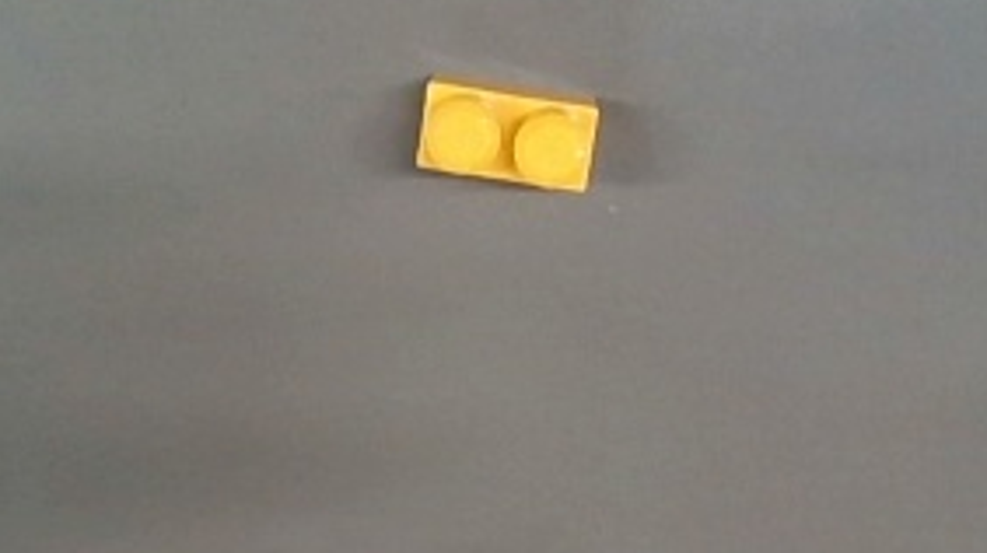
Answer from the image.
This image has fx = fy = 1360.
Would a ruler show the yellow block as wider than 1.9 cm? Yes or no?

yes

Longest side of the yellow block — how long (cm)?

roughly 6.0 cm

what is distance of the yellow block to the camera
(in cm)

roughly 47.9 cm

